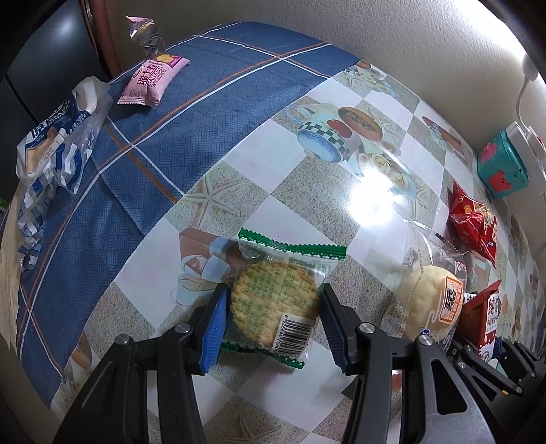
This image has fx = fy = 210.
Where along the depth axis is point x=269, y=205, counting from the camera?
Roughly 5.7 inches.

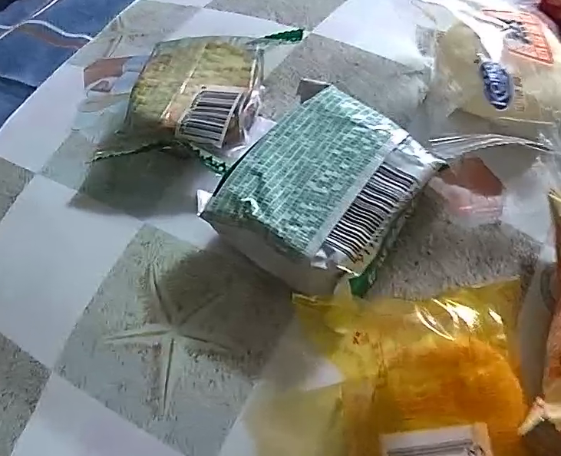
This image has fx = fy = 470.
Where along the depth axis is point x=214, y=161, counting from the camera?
Roughly 6.7 inches.

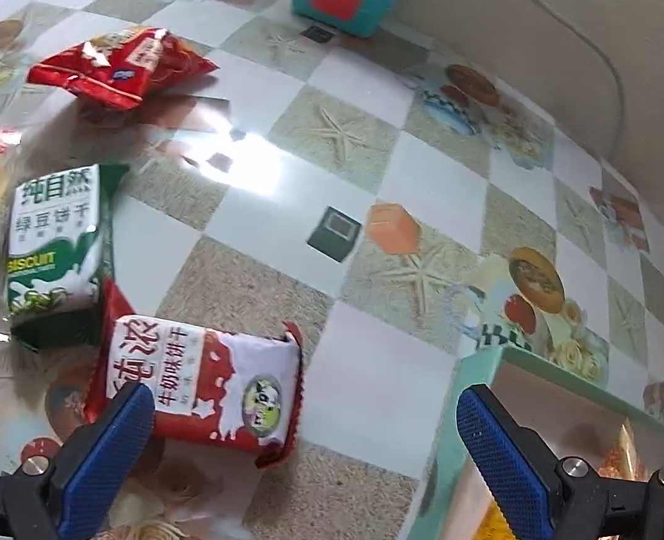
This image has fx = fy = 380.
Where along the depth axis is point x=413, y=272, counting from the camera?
Roughly 7.3 inches.

